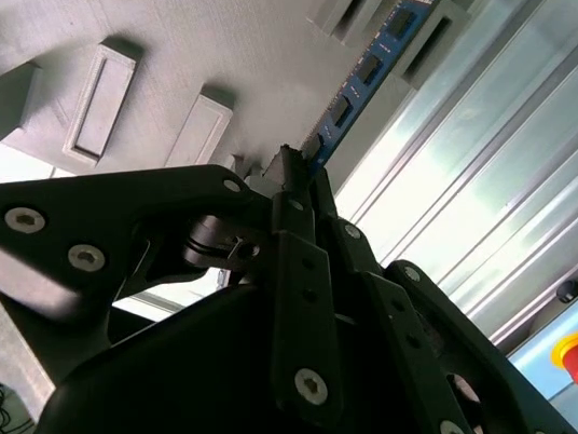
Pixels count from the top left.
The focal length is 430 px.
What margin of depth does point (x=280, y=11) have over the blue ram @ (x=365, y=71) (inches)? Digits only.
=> 1.5
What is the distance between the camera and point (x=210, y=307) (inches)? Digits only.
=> 3.2
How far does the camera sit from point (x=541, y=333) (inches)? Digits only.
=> 11.4
